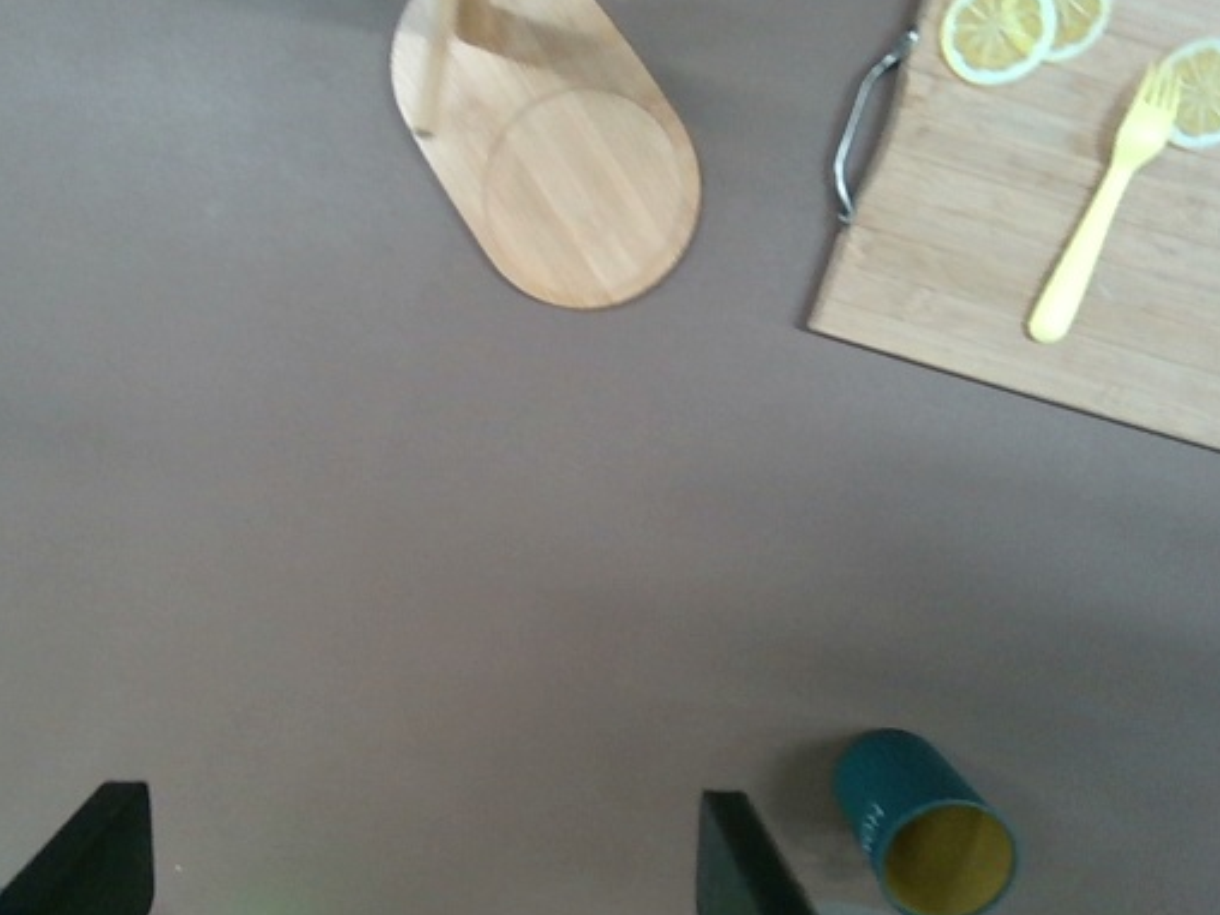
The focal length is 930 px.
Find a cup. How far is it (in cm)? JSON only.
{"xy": [940, 851], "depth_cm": 59.0}
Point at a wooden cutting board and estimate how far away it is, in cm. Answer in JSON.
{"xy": [988, 171], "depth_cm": 53.7}
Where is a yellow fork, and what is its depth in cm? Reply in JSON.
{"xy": [1141, 135], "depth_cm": 52.0}
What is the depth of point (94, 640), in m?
0.645
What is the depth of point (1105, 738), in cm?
62.6
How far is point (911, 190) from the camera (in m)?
0.541
